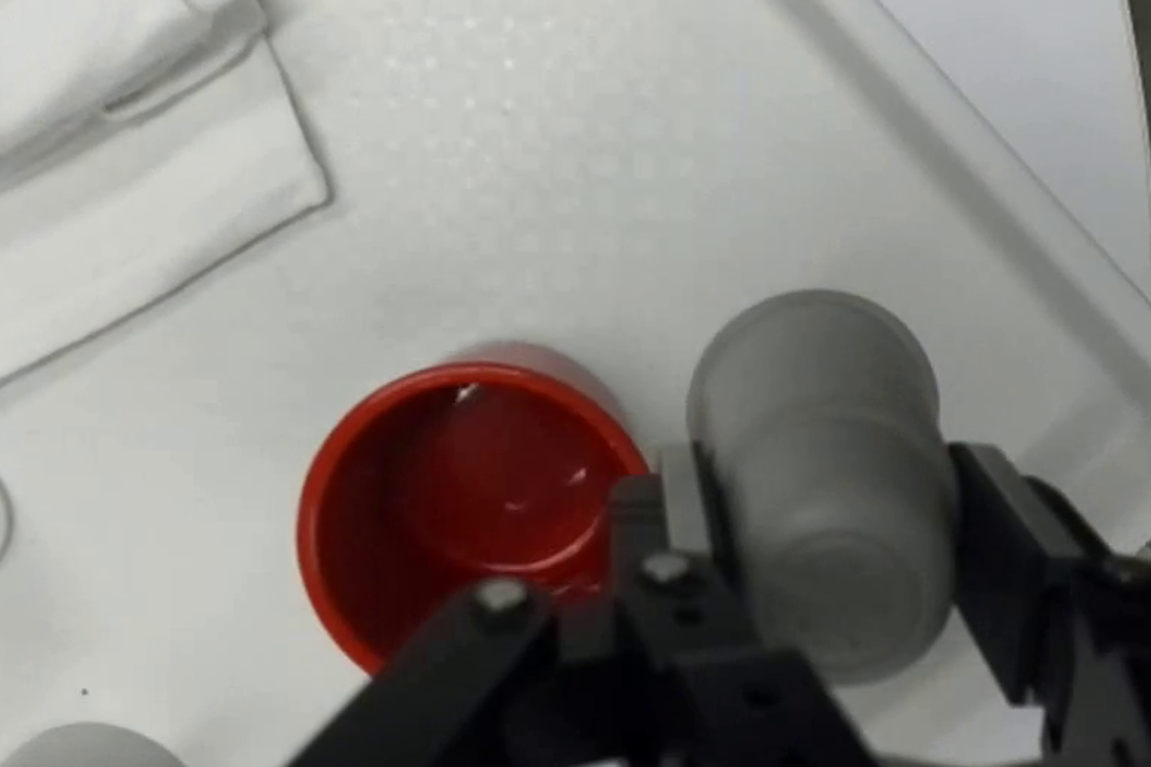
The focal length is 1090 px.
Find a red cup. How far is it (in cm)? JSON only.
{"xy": [473, 463], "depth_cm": 34.6}
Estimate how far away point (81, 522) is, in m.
0.357
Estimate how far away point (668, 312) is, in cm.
34.0
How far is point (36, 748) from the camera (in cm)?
35.6
